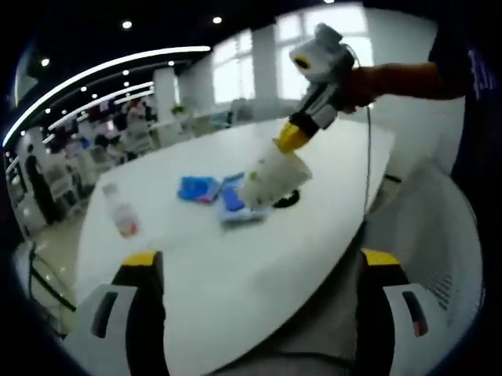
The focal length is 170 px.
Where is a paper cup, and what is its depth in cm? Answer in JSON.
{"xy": [278, 172], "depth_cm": 18.0}
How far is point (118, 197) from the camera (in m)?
0.226
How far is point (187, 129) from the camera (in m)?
2.900
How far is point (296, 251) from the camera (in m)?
0.291
